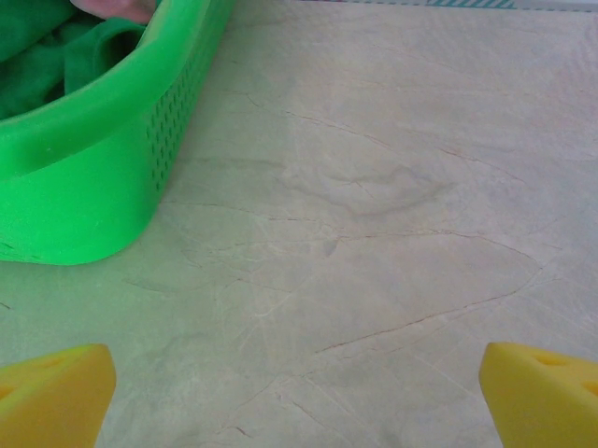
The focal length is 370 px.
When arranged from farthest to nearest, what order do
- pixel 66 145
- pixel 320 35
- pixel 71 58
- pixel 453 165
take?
pixel 320 35, pixel 453 165, pixel 71 58, pixel 66 145

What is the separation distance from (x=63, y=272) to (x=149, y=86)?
0.377 ft

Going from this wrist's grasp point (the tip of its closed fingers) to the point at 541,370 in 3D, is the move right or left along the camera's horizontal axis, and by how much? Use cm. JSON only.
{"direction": "right", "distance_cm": 4.9}

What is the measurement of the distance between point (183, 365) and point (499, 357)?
11.3 centimetres

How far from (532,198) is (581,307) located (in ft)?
0.214

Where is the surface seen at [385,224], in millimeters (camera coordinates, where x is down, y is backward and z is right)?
(0, -190, 48)

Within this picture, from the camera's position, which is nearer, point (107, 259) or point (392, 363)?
point (392, 363)

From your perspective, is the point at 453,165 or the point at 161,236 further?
the point at 453,165

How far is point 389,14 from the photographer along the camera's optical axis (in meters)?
0.338

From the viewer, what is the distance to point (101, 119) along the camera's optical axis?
0.295 feet

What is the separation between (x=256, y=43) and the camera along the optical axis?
300 millimetres

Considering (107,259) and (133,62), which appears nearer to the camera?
(133,62)

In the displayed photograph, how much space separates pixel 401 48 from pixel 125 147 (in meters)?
0.262

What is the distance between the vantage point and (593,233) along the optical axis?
0.189m

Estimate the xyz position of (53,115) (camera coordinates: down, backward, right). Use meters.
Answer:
(-0.026, -0.085, -0.056)

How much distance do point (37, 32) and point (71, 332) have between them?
0.472 ft

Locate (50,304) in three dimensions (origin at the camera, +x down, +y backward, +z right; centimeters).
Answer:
(3.5, -16.0, -10.7)

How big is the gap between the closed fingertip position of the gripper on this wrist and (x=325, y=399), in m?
0.057

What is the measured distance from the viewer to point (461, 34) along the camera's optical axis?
0.318 metres

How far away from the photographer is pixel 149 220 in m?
0.177

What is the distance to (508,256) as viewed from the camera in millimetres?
179

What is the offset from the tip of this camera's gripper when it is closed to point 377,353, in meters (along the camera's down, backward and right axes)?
(0.017, -0.057, 0.034)

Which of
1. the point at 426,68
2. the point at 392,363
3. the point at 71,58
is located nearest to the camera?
the point at 392,363

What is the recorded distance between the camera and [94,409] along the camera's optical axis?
8.6 cm

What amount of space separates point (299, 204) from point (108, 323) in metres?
0.106

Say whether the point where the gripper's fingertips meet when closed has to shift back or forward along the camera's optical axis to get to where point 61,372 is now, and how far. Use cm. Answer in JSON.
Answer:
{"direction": "back", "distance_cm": 1.8}

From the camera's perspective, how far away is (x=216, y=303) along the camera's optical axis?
162 mm
